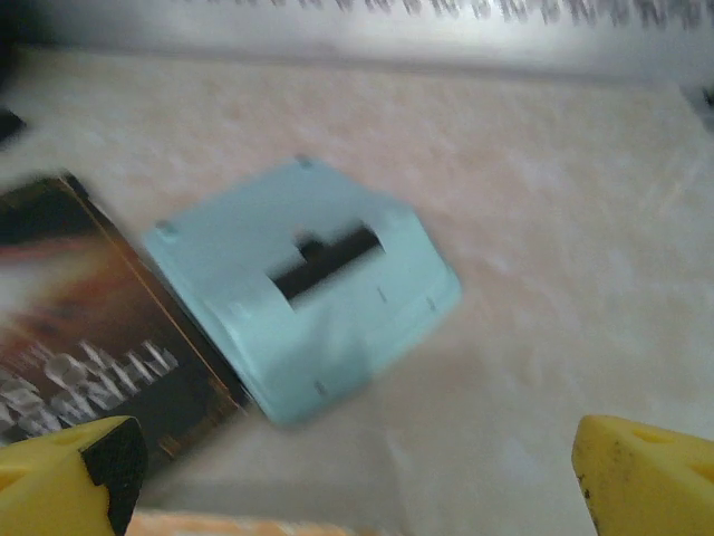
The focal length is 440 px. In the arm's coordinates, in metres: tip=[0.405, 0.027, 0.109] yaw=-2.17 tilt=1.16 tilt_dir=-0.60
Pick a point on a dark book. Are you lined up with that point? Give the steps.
Dark book: pixel (89, 335)
Spot straight below the gripper: (356, 530)
Offset right in the image ≈ -0.125 m
Offset up in the image ≈ 0.078 m
Image right, in the arm's axes = (cos(yaw), sin(yaw)) = (cos(-2.17), sin(-2.17)) = (-0.564, -0.826)
Image up, in the arm's axes = (-sin(yaw), cos(yaw)) = (0.826, -0.564)
Move = offset right × image right + offset up × image up = -0.125 × (-0.564, -0.826) + 0.078 × (0.826, -0.564) = (0.135, 0.059) m
Goal = tip + move = (0.405, 0.027) + (0.135, 0.059) = (0.540, 0.086) m
Distance to move = √(0.135² + 0.059²) = 0.147 m
Lined up (within 0.02 m)? 0.147 ≥ 0.02, so no
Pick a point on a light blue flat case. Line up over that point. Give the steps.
Light blue flat case: pixel (312, 290)
Spot straight below the gripper: (356, 530)
Offset right in the image ≈ -0.020 m
Offset up in the image ≈ 0.089 m
Image right, in the arm's axes = (cos(yaw), sin(yaw)) = (cos(-2.17), sin(-2.17)) = (-0.564, -0.826)
Image up, in the arm's axes = (-sin(yaw), cos(yaw)) = (0.826, -0.564)
Move = offset right × image right + offset up × image up = -0.020 × (-0.564, -0.826) + 0.089 × (0.826, -0.564) = (0.085, -0.034) m
Goal = tip + move = (0.405, 0.027) + (0.085, -0.034) = (0.490, -0.007) m
Distance to move = √(0.085² + (-0.034)²) = 0.092 m
Lined up before the move (within 0.02 m)? 0.092 ≥ 0.02, so no
